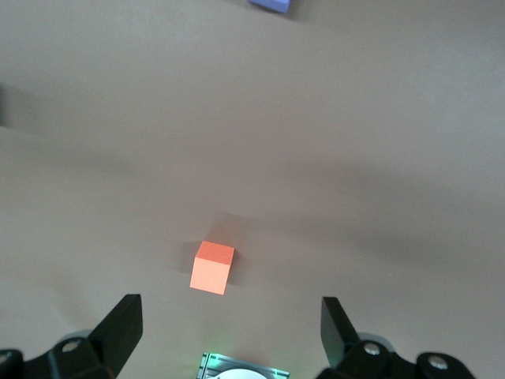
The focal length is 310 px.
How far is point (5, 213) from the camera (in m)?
0.575
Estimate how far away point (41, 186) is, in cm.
55.0
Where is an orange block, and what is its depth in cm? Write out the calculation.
Position in the image: (211, 268)
Edge pixels: (206, 290), (217, 243)
Span in the image = sqrt((217 - 206)^2 + (290 - 243)^2) = 48 px
Real span: about 8.5 cm
Distance = focal length * real span / span in the image = 310 * 8.5 / 48 = 54.9 cm
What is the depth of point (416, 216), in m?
0.522
